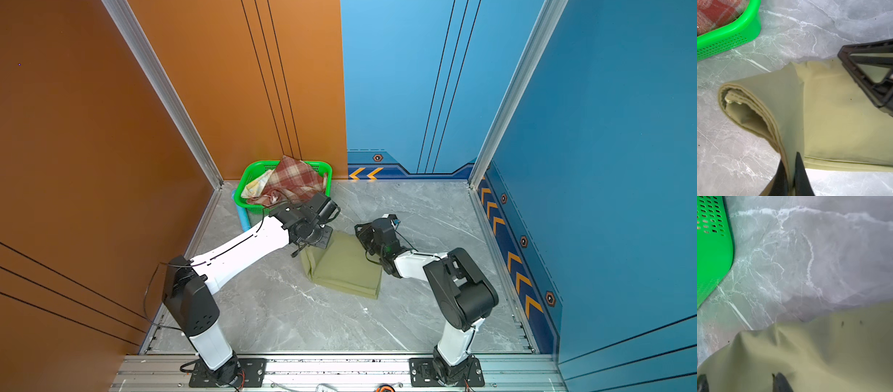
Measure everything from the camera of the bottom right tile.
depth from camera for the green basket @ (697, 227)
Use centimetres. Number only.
22.7

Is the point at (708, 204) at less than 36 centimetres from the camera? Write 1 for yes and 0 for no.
1

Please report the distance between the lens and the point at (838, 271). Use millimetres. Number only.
160

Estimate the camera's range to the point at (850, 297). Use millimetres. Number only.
155

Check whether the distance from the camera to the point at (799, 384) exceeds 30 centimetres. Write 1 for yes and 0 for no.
0

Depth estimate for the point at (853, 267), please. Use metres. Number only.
0.151

